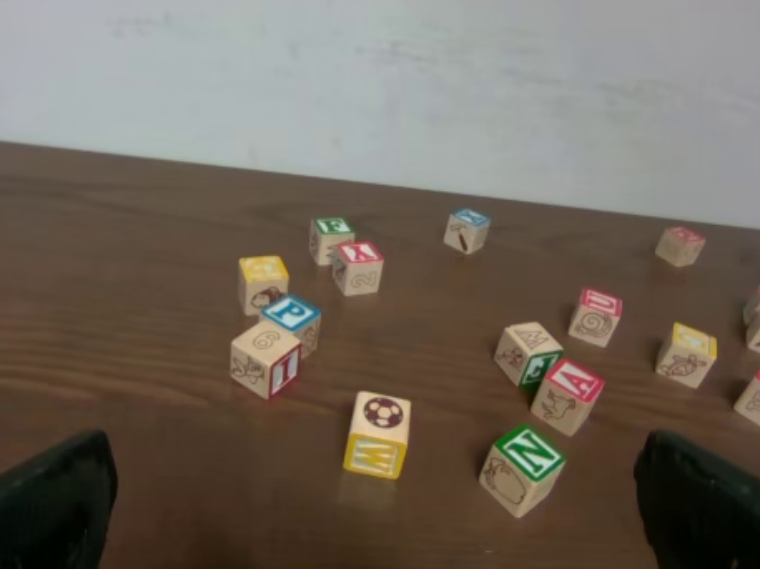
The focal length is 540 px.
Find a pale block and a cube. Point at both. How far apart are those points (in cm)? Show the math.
Pale block: pixel (569, 393), depth ≈ 32.2 cm
Cube: pixel (376, 446), depth ≈ 27.4 cm
Gap in the image plane ≈ 11.7 cm
Depth gap = 32.2 - 27.4 = 4.8 cm
Distance = √(gap in the image plane² + depth gap²) = √(11.7² + 4.8²) = 12.6 cm
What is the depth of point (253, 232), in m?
0.486
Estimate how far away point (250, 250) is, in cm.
46.0
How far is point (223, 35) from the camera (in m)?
0.531
